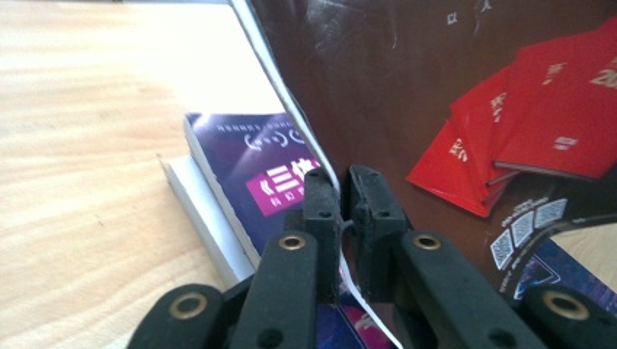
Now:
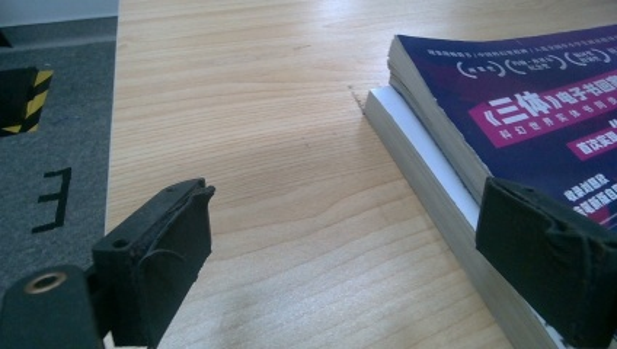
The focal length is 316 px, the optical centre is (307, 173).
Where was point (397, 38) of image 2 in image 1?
[186, 118]
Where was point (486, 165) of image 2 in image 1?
[249, 235]
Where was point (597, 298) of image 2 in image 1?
on the gripper
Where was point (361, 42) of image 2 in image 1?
[176, 107]
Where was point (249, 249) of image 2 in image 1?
out of view
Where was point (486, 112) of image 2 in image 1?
[262, 182]
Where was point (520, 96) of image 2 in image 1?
[295, 164]
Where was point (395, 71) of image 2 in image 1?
[190, 146]
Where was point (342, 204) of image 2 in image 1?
[134, 284]
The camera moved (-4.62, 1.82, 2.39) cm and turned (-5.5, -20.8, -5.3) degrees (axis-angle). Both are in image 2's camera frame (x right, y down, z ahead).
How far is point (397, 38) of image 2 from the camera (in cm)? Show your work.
Match in image 1: (186, 118)
Lens distortion: small
With the camera's turn undone = (186, 118) rotated by (5.5, 20.8, 5.3) degrees = (311, 85)
Shift in x = 311 − 397 = -86 px
Pixels from centre = 311 − 307 = 4 px
Depth = (focal length × move right − pixels from centre × move ahead) / shift = (316 × (-4.62) − 4 × 2.39) / (-86) = (-1459.92 − 9.56) / (-86) = -1469.48 / (-86) = 17.1 cm
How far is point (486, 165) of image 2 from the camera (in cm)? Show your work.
Match in image 1: (249, 235)
Lens distortion: small
With the camera's turn undone = (249, 235) rotated by (5.5, 20.8, 5.3) degrees = (361, 203)
Shift in x = 361 − 486 = -125 px
Pixels from centre = 361 − 307 = 54 px
Depth = (focal length × move right − pixels from centre × move ahead) / shift = (316 × (-4.62) − 54 × 2.39) / (-125) = (-1459.92 − 129.06) / (-125) = -1588.98 / (-125) = 12.7 cm
